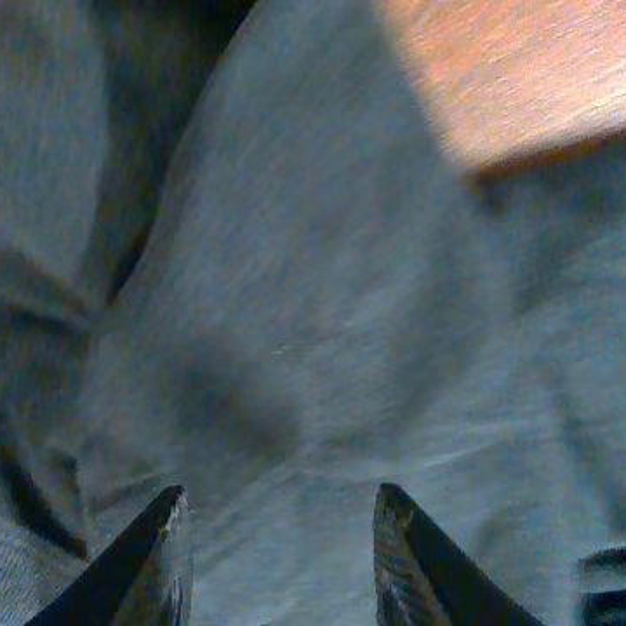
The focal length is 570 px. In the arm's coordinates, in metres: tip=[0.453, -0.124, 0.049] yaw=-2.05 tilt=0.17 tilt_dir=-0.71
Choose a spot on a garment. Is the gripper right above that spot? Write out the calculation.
Garment: at (531, 341)
Where the gripper would land: (276, 393)
Error right in the picture ≈ 0.065 m
Error up in the picture ≈ 0.011 m
Picture right, in the arm's axes = (cos(yaw), sin(yaw)) = (cos(-2.05), sin(-2.05)) = (-0.461, -0.887)
Picture up, in the arm's axes = (-sin(yaw), cos(yaw)) = (0.887, -0.461)
Move = error right × picture right + error up × picture up = 0.065 × (-0.461, -0.887) + 0.011 × (0.887, -0.461) = (-0.020, -0.063) m
Goal = tip + move = (0.453, -0.124) + (-0.020, -0.063) = (0.433, -0.187) m
Length of the move = √((-0.020)² + (-0.063)²) = 0.066 m
Lined up (within 0.02 m)? 0.066 ≥ 0.02, so no
